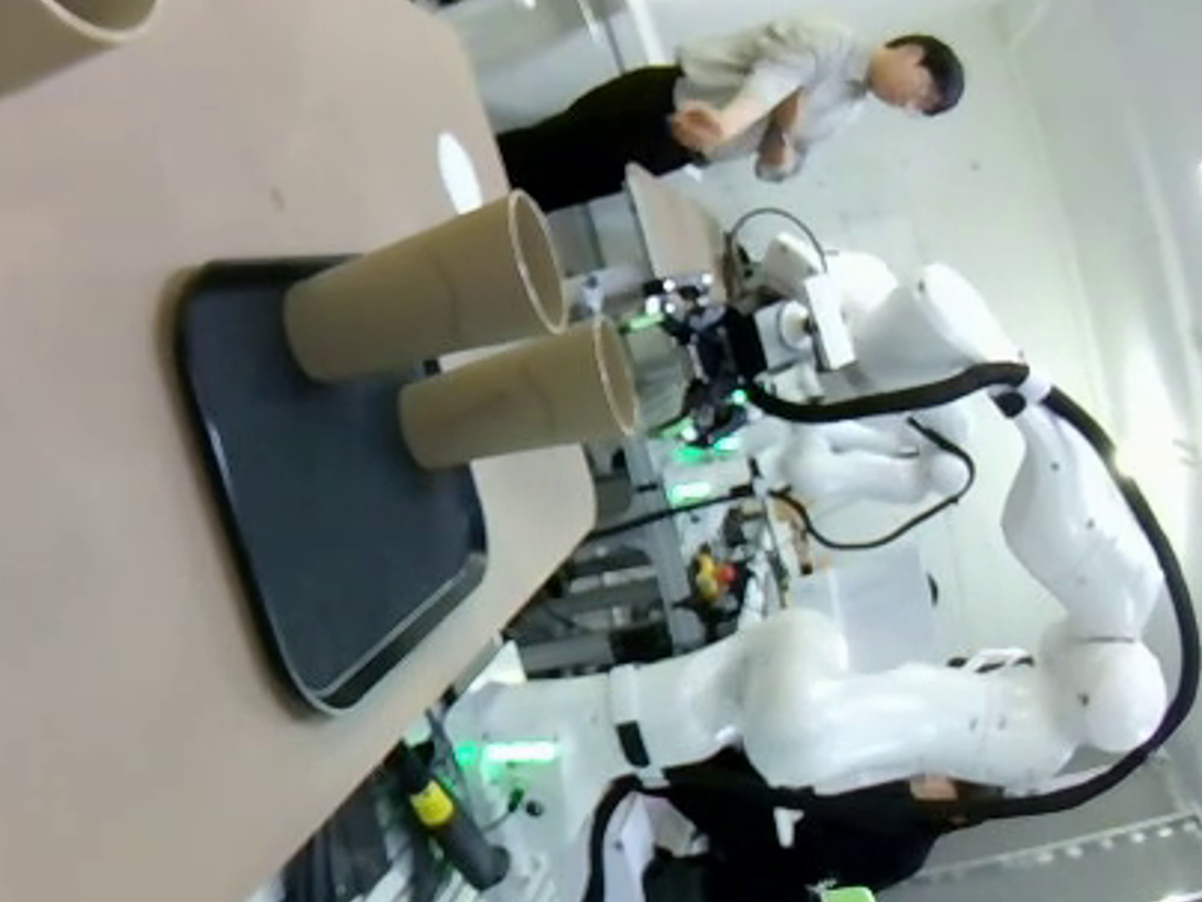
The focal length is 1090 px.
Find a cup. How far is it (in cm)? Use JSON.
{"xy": [474, 281], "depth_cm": 59.3}
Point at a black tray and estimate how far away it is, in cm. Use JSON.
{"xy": [355, 543], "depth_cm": 68.0}
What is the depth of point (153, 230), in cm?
54.4
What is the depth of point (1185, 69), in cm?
274.3
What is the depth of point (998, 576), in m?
4.67
